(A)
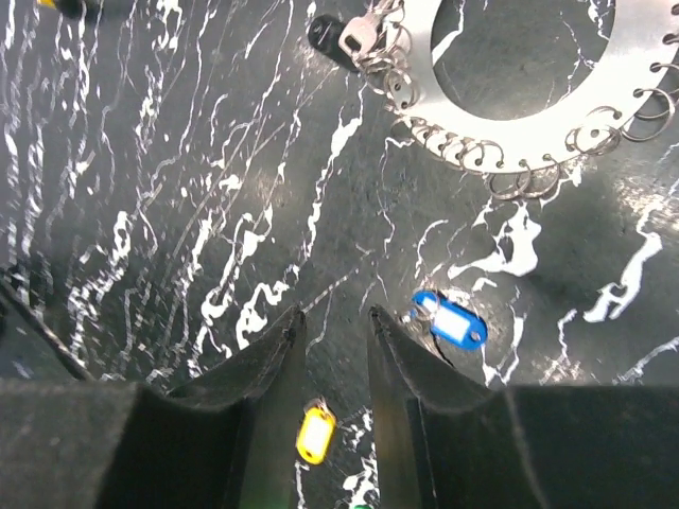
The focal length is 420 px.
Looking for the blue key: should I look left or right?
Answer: Right
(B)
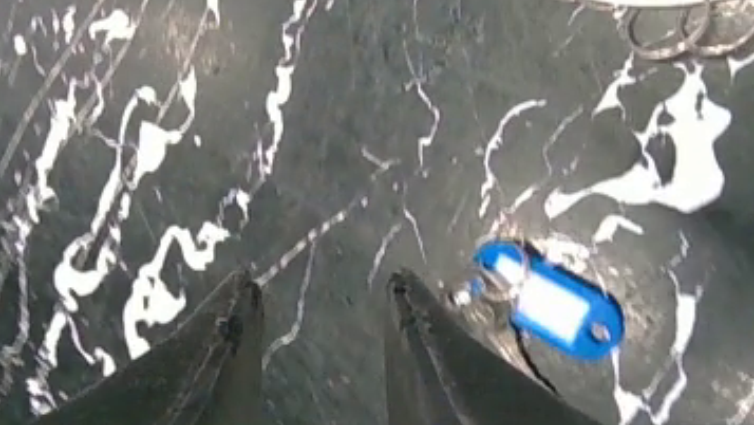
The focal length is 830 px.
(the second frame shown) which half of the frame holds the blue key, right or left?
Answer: Right
